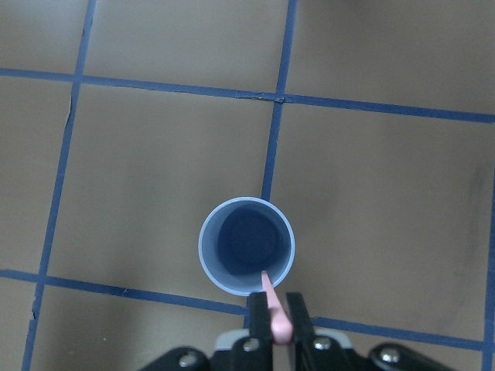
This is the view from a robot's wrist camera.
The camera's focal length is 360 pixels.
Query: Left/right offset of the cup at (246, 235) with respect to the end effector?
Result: left 1.6 cm
